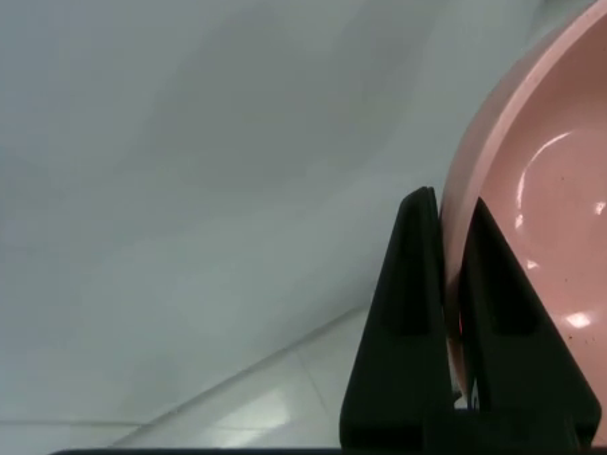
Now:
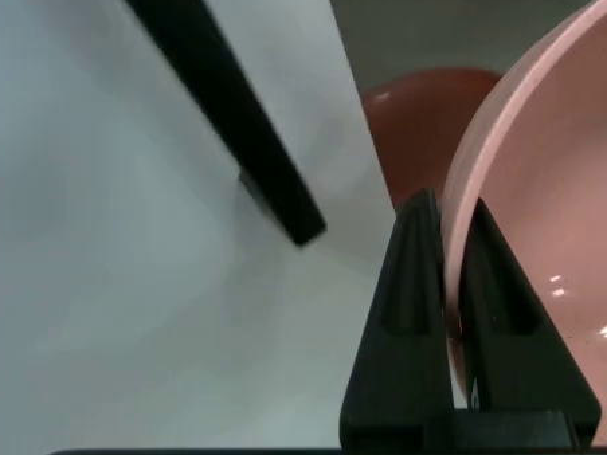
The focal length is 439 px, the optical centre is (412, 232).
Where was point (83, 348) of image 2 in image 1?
out of view
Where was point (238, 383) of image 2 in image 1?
[388, 63]
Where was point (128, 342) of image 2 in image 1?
out of view
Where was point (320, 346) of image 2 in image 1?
[439, 72]
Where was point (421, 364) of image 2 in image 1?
on the gripper
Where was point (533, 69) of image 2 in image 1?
moved
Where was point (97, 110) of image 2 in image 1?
out of view
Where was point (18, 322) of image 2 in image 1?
out of view
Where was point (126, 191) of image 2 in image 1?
out of view
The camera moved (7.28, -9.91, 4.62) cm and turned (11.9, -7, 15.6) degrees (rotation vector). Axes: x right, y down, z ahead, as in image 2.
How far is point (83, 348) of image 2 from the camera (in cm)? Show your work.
Same point in image 1: out of view, so can't triangulate
Estimated depth ≈ 12.8 cm
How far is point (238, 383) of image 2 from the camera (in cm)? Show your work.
Same point in image 1: (388, 63)
Lens distortion: small
With the camera's turn undone = (388, 63) rotated by (-11.9, 7, -15.6) degrees = (411, 165)
Disparity in y = 165 − 383 = -218 px
Pixels from centre = 165 − 232 = -67 px
Depth = (focal length × move down − pixels from centre × move ahead) ÷ disparity = (439 × (-9.91) − (-67) × 4.62) ÷ (-218) = (-4350.49 − (-309.54)) ÷ (-218) = -4040.95 ÷ (-218) = 18.5 cm
